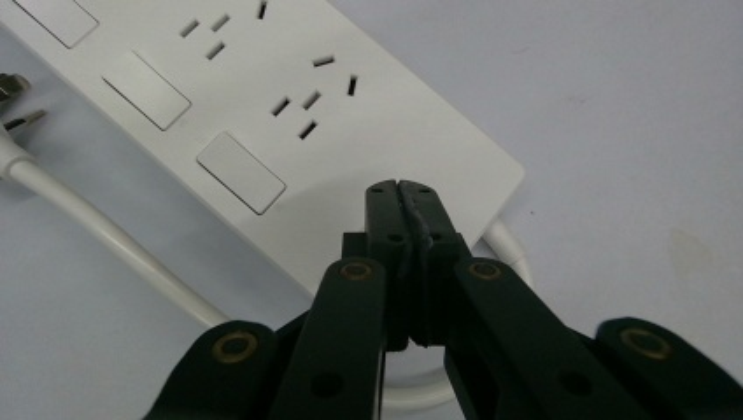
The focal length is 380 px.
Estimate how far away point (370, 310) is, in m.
0.065
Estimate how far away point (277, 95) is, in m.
0.135
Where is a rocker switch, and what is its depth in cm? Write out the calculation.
Location: (240, 172)
Opposite edges: (209, 145), (273, 201)
Size in the image = √((273 - 209)² + (201 - 145)²) = 85 px
Real size ≈ 2.9 cm
Distance = focal length × real size / size in the image = 380 × 2.9 / 85 = 13.0 cm
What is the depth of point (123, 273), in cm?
14.4
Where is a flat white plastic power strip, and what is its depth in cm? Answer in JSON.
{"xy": [263, 112], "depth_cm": 13.3}
